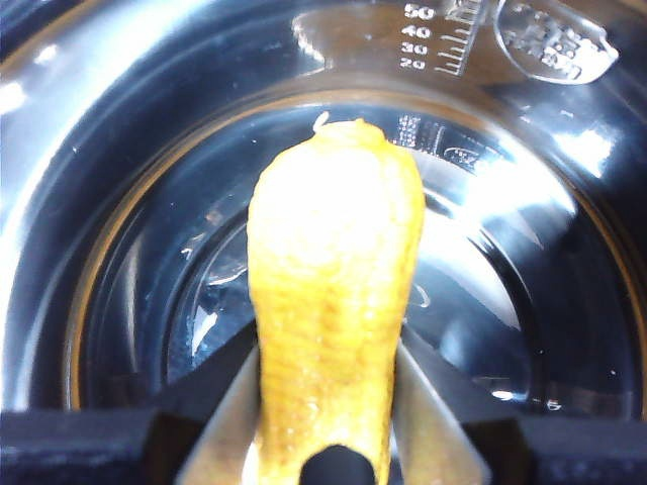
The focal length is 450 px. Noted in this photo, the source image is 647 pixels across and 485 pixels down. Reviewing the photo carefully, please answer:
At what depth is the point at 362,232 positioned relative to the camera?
9.4 centimetres

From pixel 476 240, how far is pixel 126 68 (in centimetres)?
14.0

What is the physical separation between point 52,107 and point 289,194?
87 millimetres

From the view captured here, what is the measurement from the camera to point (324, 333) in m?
0.097

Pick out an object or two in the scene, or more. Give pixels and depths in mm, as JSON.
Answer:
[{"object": "shiny steel bowl", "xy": [122, 202], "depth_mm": 164}, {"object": "yellow corn", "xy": [334, 304], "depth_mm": 96}]

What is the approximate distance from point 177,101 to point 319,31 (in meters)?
0.052

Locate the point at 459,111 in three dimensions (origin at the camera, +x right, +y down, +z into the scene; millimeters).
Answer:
(47, -48, 169)

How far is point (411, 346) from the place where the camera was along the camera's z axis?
4.25 inches

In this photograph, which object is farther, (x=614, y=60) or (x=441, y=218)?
(x=441, y=218)

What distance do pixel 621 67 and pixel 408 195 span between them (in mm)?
88

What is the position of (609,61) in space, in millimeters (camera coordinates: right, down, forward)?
(82, -54, 136)

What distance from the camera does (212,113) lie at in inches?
6.43

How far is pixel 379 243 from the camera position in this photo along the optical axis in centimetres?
9.5

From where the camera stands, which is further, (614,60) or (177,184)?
(177,184)

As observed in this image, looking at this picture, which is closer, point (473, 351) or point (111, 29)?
point (111, 29)

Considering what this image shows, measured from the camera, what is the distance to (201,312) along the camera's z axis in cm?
18.9

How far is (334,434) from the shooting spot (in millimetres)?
99

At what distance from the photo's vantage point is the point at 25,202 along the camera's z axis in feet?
0.450
